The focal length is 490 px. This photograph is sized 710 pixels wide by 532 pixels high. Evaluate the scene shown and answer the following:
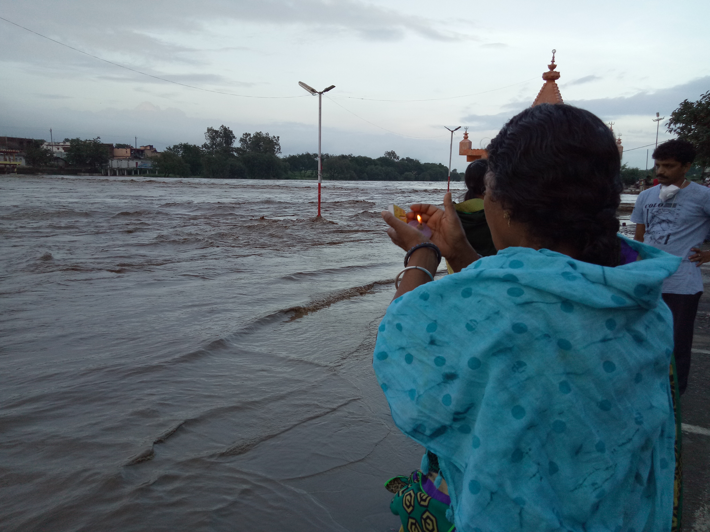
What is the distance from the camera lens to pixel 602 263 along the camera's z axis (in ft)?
3.66

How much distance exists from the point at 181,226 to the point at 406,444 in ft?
54.0

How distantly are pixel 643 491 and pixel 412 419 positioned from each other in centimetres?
54

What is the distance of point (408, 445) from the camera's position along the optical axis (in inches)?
133

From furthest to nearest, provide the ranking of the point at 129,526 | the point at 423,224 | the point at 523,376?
1. the point at 129,526
2. the point at 423,224
3. the point at 523,376

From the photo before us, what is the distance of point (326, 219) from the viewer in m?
23.1

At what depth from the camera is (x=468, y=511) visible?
3.24 ft

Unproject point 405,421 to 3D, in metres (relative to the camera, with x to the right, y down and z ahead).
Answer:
(0.11, 0.34, 1.06)

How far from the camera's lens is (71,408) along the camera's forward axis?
12.3 feet

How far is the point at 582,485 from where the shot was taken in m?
0.99

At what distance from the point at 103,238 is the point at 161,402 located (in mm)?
12115

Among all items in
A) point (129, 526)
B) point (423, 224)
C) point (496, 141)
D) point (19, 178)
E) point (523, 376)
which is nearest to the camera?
point (523, 376)

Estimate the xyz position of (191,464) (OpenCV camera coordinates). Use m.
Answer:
(-1.01, 1.23, 3.03)

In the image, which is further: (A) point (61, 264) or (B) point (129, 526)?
(A) point (61, 264)

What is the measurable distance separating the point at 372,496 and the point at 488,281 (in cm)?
223

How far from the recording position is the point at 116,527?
2.49 meters

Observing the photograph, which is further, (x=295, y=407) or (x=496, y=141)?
(x=295, y=407)

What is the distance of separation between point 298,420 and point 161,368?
1659 millimetres

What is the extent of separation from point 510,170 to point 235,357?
14.1 feet

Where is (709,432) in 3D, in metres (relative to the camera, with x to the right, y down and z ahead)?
(2.32, 1.09, 3.18)

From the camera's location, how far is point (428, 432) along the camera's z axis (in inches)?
40.9

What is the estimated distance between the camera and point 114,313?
6.43 m

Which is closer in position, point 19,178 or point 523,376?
point 523,376
